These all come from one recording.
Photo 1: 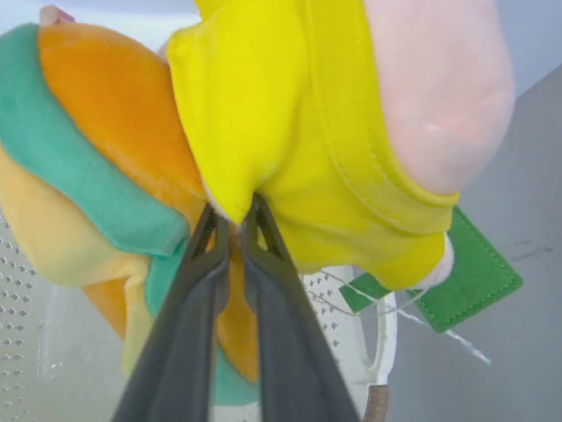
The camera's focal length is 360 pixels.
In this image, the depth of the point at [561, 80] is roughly 25 in.
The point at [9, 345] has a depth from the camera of 11 in.
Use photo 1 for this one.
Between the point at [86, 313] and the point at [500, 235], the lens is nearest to the point at [86, 313].
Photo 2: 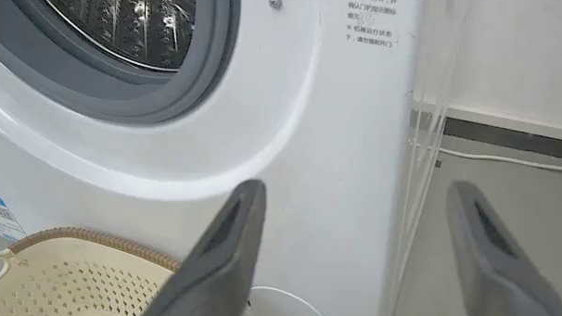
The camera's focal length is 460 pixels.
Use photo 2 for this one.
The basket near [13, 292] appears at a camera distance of 23 in.
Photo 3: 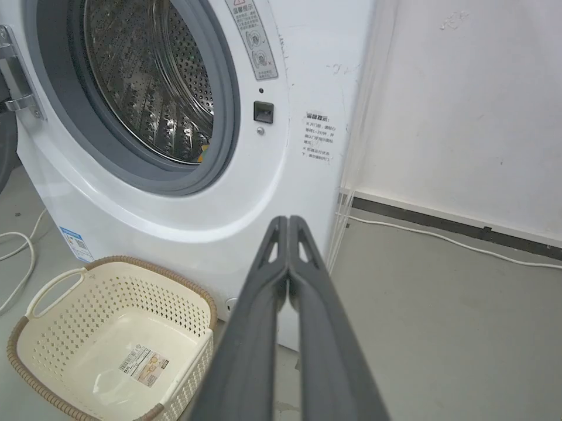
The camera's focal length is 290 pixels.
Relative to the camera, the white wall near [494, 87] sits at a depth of 25 in.
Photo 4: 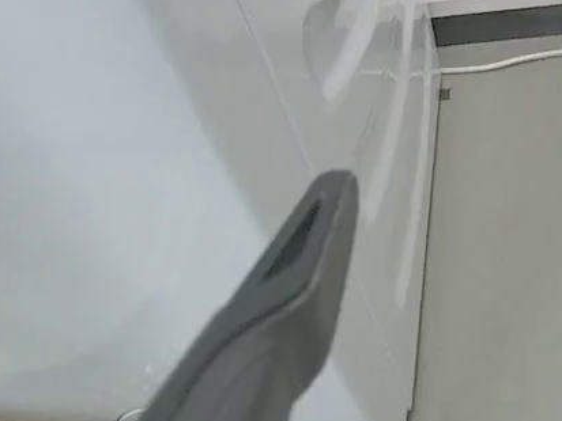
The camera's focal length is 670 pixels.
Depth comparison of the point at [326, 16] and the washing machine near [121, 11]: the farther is the point at [326, 16].
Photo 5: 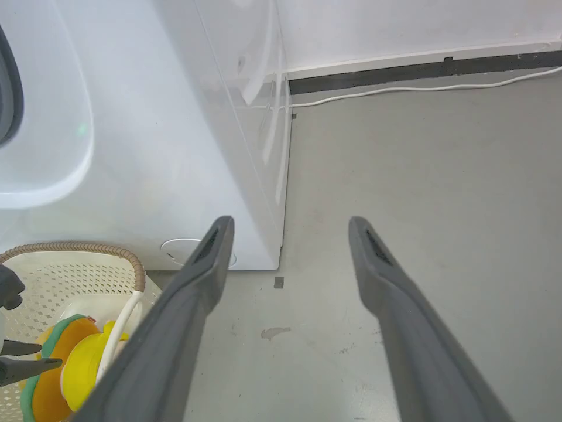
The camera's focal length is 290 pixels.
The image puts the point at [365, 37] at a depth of 26 in.
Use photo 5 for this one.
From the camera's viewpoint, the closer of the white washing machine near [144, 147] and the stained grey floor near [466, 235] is the white washing machine.
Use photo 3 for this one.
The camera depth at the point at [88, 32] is 19 in.
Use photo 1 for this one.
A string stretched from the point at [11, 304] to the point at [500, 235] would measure 22 in.
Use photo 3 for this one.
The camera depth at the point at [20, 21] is 16 in.
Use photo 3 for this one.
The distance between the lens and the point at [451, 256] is 31 in.
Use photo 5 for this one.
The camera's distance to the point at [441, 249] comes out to 19 in.
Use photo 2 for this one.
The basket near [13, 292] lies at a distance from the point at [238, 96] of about 16 in.
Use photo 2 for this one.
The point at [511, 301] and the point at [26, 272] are 25 in apart.
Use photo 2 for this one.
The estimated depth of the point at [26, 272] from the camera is 24 in.
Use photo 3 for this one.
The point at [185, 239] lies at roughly 19 in from the camera.
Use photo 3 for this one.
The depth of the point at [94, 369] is 21 in.
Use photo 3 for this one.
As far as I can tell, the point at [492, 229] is 31 in from the camera.
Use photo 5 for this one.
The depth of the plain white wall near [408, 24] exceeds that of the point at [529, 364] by 11 in.
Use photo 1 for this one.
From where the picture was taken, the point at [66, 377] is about 13 in away.
